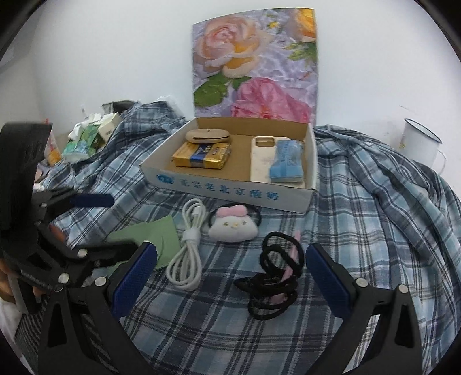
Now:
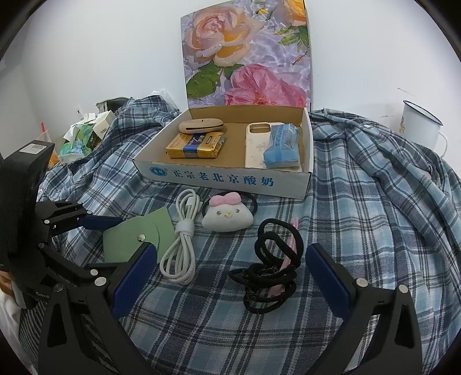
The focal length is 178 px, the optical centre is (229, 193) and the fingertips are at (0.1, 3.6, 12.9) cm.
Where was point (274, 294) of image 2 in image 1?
[277, 302]
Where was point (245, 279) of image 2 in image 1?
[250, 287]
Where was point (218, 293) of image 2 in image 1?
[223, 300]
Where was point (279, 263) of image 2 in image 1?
[281, 273]
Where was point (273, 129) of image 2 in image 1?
[279, 145]
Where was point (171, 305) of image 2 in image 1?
[176, 310]
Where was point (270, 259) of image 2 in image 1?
[272, 269]
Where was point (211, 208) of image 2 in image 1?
[218, 219]
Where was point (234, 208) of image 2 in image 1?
[241, 220]
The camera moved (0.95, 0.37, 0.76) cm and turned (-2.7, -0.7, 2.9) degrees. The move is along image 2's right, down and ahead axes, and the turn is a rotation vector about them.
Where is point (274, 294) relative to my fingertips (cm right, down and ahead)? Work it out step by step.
Match in image 1: (277, 302)
Lens distortion: too large to triangulate
Estimated depth ≈ 11.2 cm
Right of the camera ≈ 3.3 cm
Down from the camera ≈ 7.5 cm
Offset = (right, down, depth) - fingertips = (3.3, 7.5, 11.2) - (0.1, 3.6, 12.9) = (3.2, 3.9, -1.7) cm
Between the fingers? no
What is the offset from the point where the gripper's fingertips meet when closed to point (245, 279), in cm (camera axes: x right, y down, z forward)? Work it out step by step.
Match in image 1: (250, 287)
Lens distortion: too large to triangulate
Estimated depth ≈ 11.7 cm
Right of the camera ≈ 1.2 cm
Down from the camera ≈ 6.2 cm
Offset = (right, down, depth) - fingertips = (1.2, 6.2, 11.7) - (0.1, 3.6, 12.9) = (1.1, 2.6, -1.2) cm
Between the fingers? no
